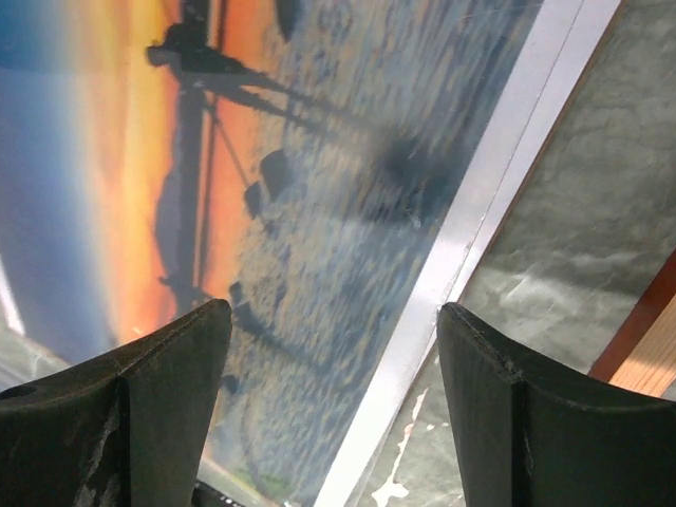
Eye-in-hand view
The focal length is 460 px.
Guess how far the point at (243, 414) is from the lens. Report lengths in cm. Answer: About 28.4 centimeters
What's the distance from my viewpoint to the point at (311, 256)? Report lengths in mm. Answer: About 193 millimeters
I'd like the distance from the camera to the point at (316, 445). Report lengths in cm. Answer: About 26.5 centimeters
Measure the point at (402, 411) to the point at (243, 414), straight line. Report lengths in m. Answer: About 0.112 meters
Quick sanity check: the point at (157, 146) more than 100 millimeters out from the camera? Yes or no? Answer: Yes
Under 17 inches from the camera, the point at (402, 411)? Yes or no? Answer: Yes
